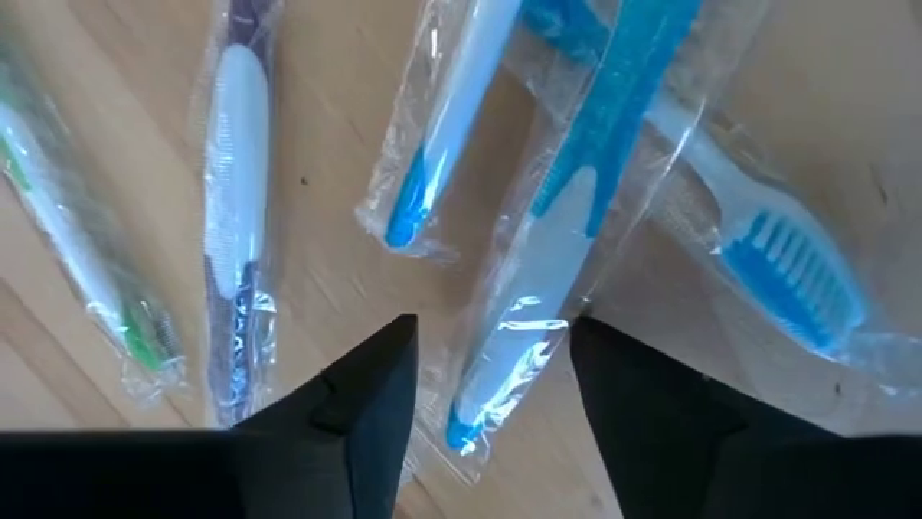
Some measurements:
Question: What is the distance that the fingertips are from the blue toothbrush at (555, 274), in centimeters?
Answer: 2.3

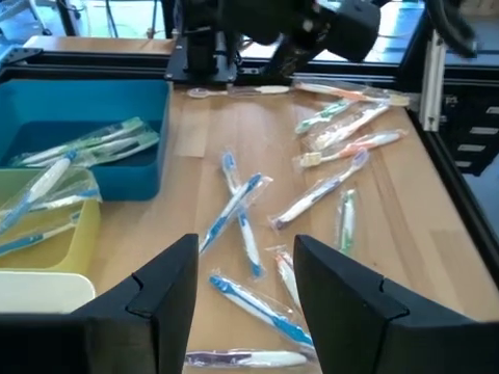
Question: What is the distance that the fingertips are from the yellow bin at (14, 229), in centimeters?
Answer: 36.0

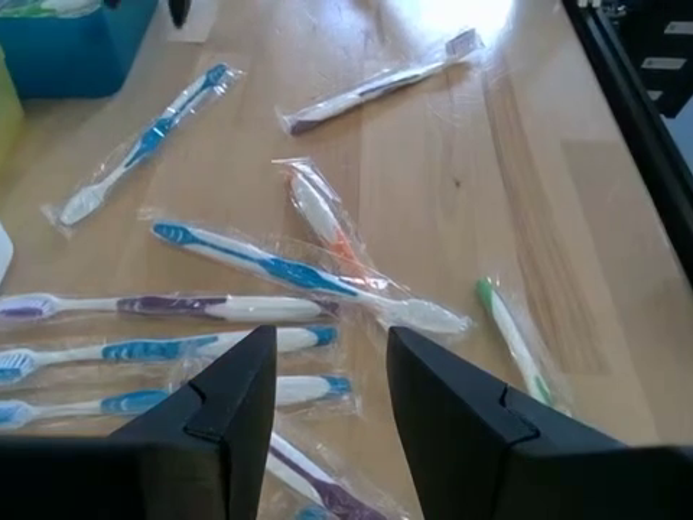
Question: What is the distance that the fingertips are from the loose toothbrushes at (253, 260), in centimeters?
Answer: 16.1

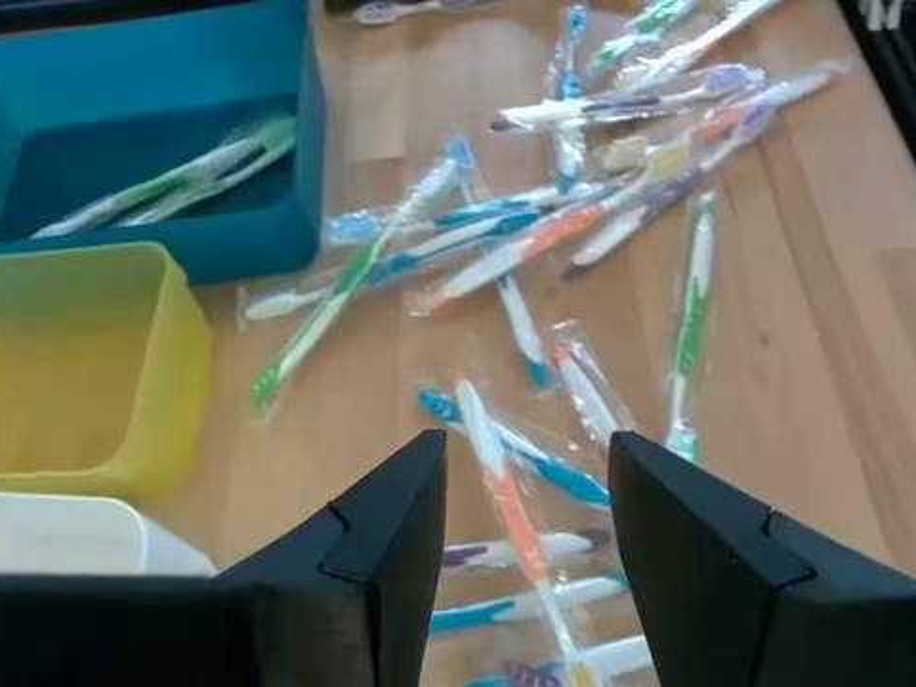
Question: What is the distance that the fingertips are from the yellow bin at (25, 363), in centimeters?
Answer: 38.8

